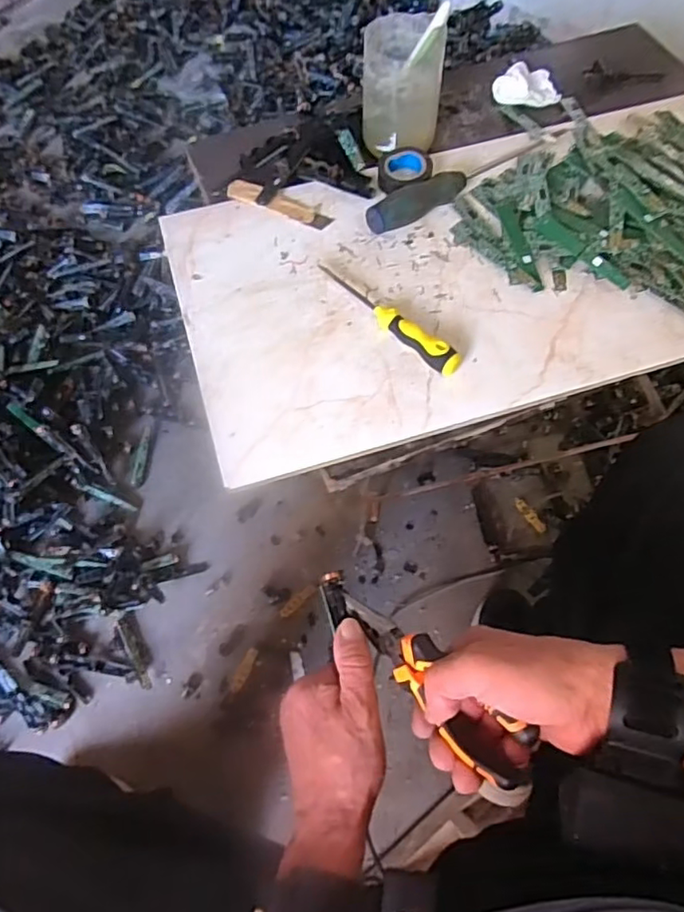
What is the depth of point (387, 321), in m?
0.48
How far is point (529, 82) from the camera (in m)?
0.64
